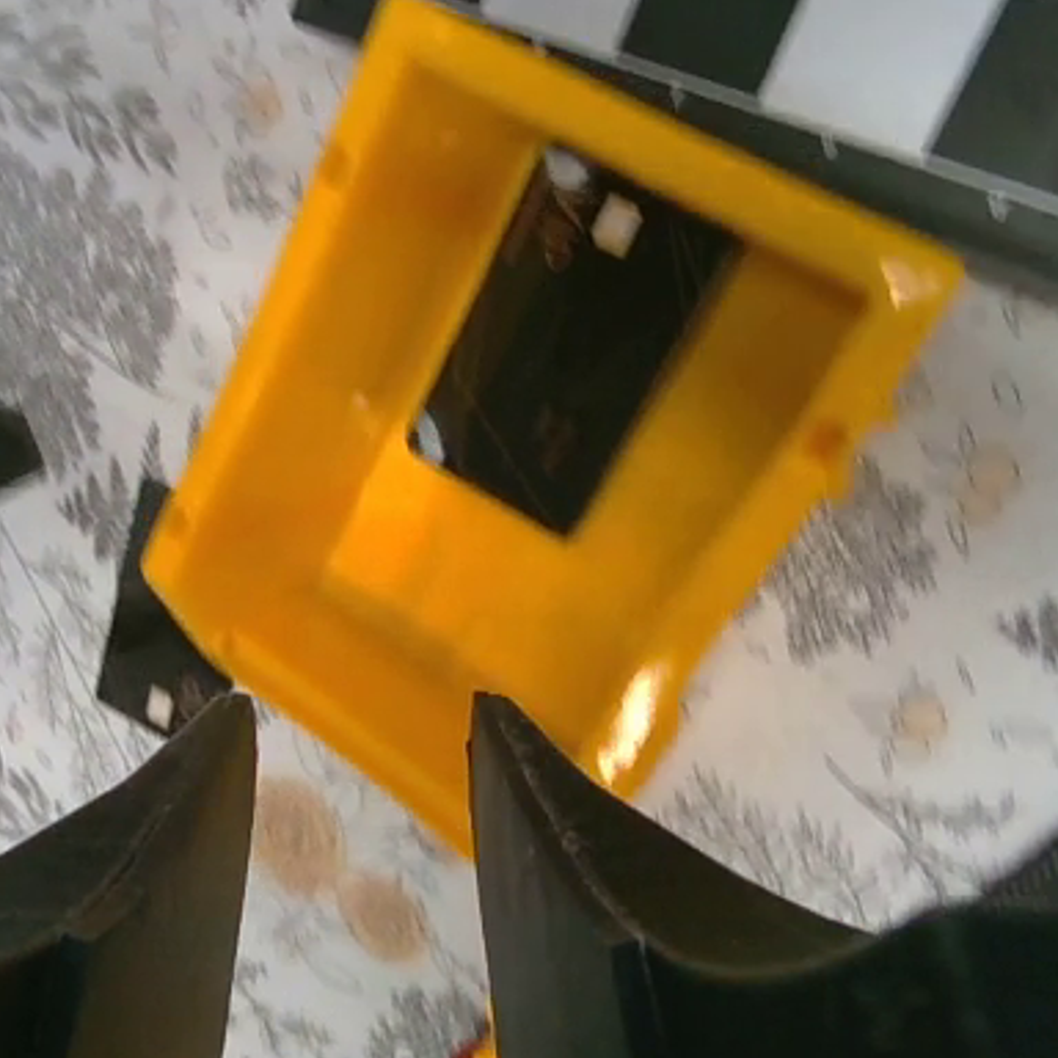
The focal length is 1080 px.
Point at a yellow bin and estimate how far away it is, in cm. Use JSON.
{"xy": [359, 585], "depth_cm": 32.2}
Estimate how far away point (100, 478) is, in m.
0.366
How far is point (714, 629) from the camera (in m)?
0.202
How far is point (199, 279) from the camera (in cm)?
33.3
